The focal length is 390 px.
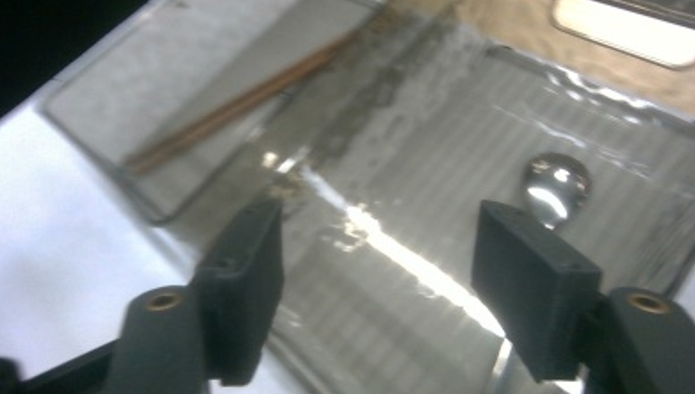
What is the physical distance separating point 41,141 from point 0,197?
58mm

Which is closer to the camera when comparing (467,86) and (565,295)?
(565,295)

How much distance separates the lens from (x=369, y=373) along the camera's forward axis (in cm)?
20.9

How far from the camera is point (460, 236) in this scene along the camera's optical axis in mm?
235

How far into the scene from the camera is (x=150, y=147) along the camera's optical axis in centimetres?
31.3

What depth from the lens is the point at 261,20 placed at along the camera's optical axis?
1.166 ft

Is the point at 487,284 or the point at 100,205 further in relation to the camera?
the point at 100,205

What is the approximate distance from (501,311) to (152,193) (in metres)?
0.278

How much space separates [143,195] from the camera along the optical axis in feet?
0.969

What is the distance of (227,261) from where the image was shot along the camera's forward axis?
72 millimetres

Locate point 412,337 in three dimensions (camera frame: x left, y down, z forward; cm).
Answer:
(-3.6, 7.8, 21.3)

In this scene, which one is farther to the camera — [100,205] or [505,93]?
[100,205]

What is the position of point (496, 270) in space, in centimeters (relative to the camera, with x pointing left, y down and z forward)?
(-3.5, 1.7, 9.0)

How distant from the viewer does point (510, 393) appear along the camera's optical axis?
7.57 inches

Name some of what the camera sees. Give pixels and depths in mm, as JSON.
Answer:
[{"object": "shiny metal spoon", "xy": [555, 184], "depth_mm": 237}]

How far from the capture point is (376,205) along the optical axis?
0.254 metres

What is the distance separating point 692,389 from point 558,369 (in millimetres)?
28

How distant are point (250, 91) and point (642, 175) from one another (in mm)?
279
